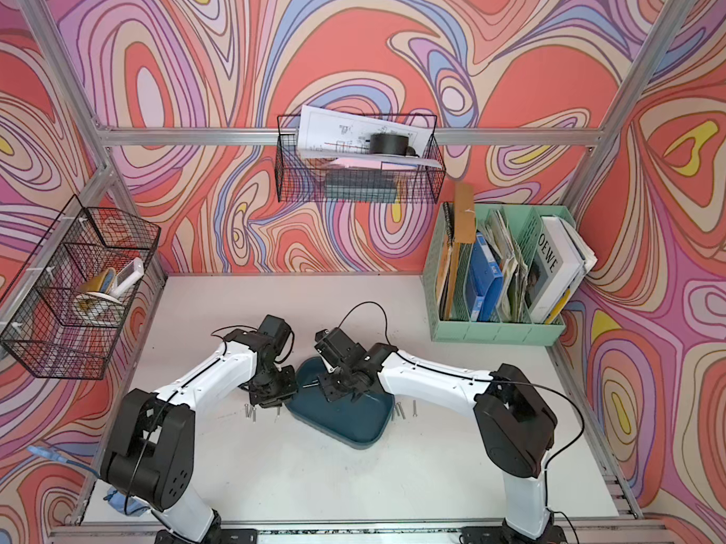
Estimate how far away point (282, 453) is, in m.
0.883
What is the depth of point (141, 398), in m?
0.475
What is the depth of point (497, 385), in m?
0.540
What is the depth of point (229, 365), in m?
0.583
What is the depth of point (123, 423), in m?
0.467
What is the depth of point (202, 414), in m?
0.515
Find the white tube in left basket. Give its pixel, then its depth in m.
(127, 277), 0.756 m
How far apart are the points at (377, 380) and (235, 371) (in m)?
0.233
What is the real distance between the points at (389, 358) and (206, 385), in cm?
29.6
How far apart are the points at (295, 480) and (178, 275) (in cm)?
76.3
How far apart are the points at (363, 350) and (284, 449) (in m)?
0.336
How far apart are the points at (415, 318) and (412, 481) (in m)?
0.456
